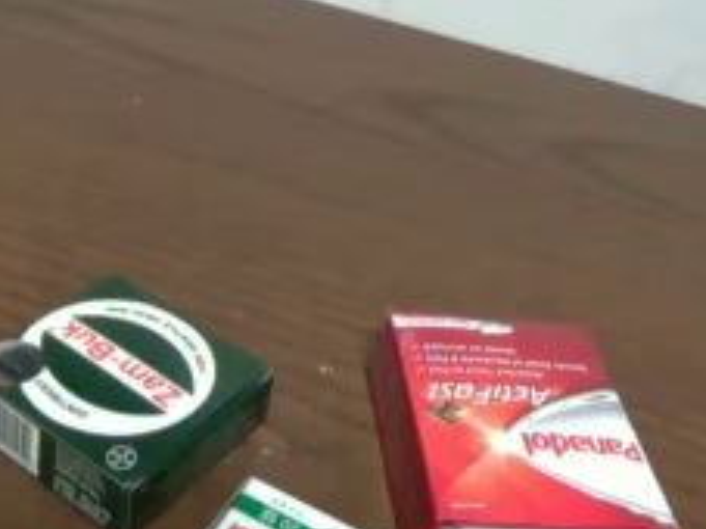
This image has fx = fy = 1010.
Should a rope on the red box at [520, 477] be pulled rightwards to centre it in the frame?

no

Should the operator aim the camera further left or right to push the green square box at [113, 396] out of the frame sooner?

right

